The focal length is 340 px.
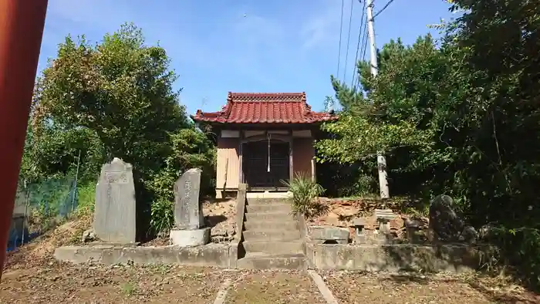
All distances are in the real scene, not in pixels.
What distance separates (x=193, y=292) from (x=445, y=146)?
783 cm

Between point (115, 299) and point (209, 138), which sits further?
point (209, 138)

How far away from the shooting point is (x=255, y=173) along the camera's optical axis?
13953 mm

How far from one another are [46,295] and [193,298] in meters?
2.40

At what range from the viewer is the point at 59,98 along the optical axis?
363 inches

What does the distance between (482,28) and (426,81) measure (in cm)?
521

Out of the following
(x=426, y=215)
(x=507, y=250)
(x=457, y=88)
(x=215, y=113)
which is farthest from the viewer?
(x=215, y=113)

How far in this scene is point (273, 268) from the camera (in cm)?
740

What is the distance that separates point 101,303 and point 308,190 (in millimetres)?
5946

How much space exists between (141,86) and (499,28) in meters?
9.40

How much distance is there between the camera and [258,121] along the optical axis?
12461 millimetres

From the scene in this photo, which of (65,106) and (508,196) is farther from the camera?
(65,106)

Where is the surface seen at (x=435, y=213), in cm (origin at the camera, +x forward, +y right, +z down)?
(768, 373, 138)

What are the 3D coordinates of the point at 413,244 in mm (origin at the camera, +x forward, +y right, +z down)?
(7367, 3109, 1992)

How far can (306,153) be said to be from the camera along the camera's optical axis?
13430 mm

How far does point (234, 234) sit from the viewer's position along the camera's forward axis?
28.8 ft

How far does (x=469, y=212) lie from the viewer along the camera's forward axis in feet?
27.3

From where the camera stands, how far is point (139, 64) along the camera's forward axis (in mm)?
10633

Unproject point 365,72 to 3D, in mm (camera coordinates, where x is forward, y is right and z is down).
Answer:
(13289, 3714, -3082)

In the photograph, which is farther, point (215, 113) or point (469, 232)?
point (215, 113)

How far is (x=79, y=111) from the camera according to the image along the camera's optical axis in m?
9.50

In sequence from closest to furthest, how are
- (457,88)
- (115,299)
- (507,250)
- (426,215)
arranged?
1. (115,299)
2. (507,250)
3. (457,88)
4. (426,215)

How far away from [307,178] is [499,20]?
6984mm
